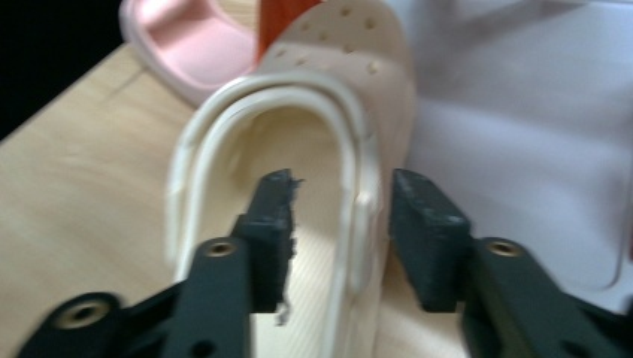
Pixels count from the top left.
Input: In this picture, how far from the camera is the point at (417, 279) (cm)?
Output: 8.1
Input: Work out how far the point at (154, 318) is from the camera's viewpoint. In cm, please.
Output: 6.4
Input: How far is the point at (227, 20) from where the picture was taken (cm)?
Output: 36.5
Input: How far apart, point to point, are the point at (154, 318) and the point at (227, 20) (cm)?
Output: 37.2
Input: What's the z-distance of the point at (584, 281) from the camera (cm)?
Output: 15.1
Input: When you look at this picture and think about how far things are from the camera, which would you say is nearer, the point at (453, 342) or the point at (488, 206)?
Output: point at (453, 342)
